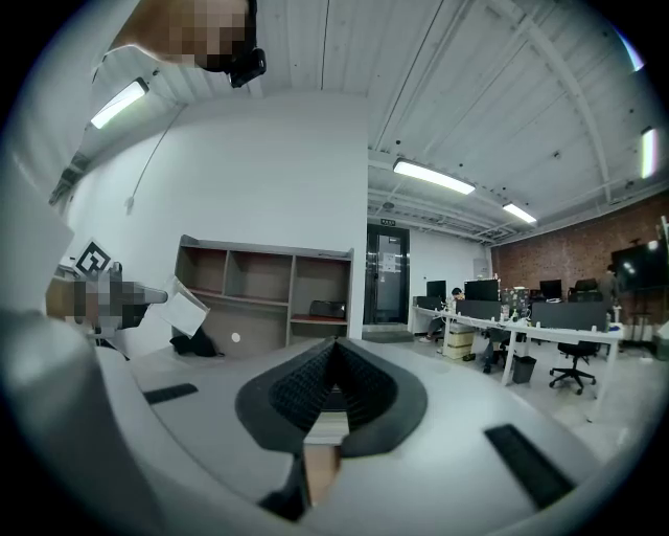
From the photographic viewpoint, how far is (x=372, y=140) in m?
1.673

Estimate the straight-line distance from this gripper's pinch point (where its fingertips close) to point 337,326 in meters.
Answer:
0.696

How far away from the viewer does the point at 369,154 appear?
1799 millimetres

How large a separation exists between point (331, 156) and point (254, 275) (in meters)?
0.855

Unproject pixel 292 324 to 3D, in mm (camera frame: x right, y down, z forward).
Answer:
(-219, 297, 720)

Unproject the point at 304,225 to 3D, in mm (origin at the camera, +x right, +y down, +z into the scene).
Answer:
(-174, -197, 816)

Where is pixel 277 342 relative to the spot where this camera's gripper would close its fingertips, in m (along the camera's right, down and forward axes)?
(-0.294, 0.349, 0.608)

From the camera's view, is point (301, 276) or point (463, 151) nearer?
point (301, 276)

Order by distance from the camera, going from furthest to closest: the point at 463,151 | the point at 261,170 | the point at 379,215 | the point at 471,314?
the point at 379,215, the point at 471,314, the point at 463,151, the point at 261,170

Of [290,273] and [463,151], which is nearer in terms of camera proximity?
[290,273]

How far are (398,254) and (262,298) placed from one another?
362.2 centimetres

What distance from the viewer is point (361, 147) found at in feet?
3.083

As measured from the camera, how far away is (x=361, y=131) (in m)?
0.965

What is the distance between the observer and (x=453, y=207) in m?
2.713

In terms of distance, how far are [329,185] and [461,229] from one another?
14.595ft

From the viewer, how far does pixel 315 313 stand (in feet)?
2.414

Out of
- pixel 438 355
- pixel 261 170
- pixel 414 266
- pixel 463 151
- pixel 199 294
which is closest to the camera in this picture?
pixel 199 294

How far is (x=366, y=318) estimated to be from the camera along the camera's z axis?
3.506 metres

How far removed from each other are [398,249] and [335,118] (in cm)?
332.2

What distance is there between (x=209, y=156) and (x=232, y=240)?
0.723 m

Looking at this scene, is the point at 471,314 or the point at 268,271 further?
the point at 471,314

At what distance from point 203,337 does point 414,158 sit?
2853mm

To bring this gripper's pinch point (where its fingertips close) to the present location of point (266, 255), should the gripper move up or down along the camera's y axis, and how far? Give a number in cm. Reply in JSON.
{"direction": "up", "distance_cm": 8.6}

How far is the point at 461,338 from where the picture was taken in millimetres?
2081

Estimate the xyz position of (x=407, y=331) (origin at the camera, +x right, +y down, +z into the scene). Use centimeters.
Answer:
(165.1, 162.5, 339.0)

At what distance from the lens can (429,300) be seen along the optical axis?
292.9 centimetres

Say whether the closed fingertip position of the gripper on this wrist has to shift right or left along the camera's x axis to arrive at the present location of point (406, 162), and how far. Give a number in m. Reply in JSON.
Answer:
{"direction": "right", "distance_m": 0.736}
